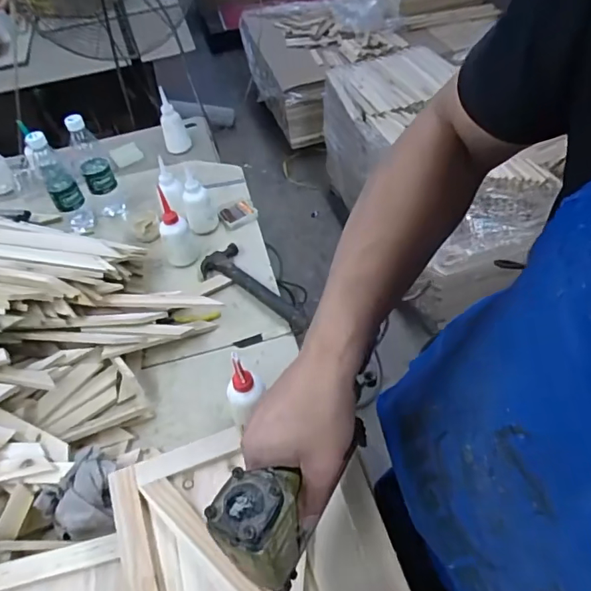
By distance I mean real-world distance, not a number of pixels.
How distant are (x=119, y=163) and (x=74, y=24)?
1195 millimetres

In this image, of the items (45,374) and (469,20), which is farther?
(469,20)

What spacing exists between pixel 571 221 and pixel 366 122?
1379 mm

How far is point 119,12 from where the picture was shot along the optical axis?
1584 mm

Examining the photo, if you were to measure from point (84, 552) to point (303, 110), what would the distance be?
195.3 centimetres

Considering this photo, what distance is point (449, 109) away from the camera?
37.3cm

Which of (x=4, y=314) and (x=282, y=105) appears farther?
(x=282, y=105)

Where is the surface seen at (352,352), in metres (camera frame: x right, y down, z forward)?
(0.042, 0.042, 0.363)

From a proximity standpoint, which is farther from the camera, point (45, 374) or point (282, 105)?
point (282, 105)

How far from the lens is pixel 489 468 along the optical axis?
31.3cm

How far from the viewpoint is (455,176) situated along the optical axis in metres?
0.400

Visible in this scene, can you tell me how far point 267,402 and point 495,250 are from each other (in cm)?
118.7

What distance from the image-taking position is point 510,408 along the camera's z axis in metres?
0.291

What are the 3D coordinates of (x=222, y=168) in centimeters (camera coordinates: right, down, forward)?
(-17.5, -30.6, 117.5)

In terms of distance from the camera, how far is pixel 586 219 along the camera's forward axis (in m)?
0.246

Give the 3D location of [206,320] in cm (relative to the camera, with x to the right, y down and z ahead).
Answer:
(-16.0, 4.5, 87.7)

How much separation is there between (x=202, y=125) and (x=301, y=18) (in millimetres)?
1442

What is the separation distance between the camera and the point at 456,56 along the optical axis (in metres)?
1.981

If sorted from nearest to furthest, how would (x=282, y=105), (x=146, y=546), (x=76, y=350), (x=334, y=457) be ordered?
(x=334, y=457) < (x=146, y=546) < (x=76, y=350) < (x=282, y=105)

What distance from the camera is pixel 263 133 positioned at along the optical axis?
2.352 metres

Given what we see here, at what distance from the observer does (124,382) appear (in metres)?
0.797

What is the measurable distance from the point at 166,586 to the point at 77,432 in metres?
0.337

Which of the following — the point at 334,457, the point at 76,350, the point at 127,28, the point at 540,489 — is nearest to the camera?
the point at 540,489
